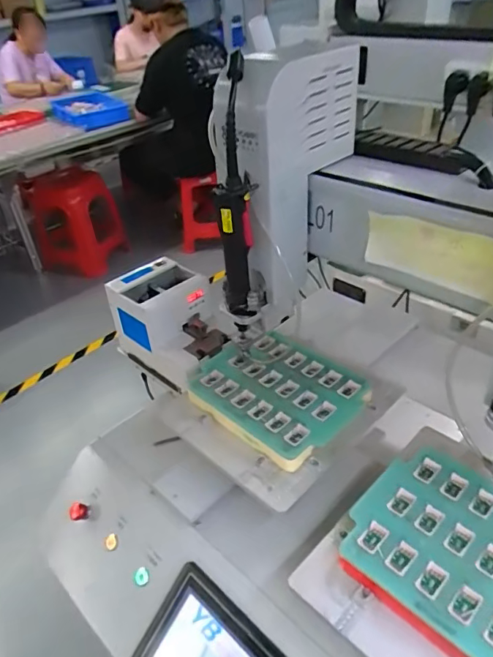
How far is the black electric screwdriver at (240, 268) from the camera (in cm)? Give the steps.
Opposite edges: (231, 187), (243, 358)
Actual size parallel to the image plane ≈ 22.7 cm
Size in pixels = √((243 - 231)² + (358 - 187)²) = 171 px
Focal length ≈ 490 px
Depth = focal length × actual size / size in pixels = 490 × 22.7 / 171 = 65.0 cm
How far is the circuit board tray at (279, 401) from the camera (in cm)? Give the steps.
Opposite edges: (222, 348), (338, 434)
Actual size parallel to the image plane ≈ 20.4 cm
Size in pixels = √((338 - 222)² + (434 - 348)²) = 144 px
Depth = focal length × actual size / size in pixels = 490 × 20.4 / 144 = 69.4 cm
